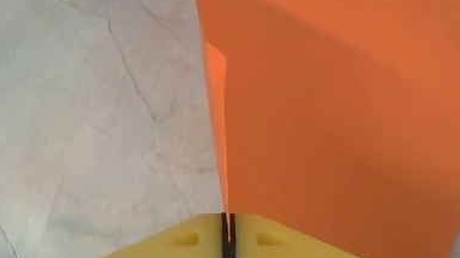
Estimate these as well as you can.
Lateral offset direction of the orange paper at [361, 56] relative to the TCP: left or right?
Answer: That's right.
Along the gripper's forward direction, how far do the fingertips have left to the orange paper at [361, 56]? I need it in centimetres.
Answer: 6.1 centimetres more.
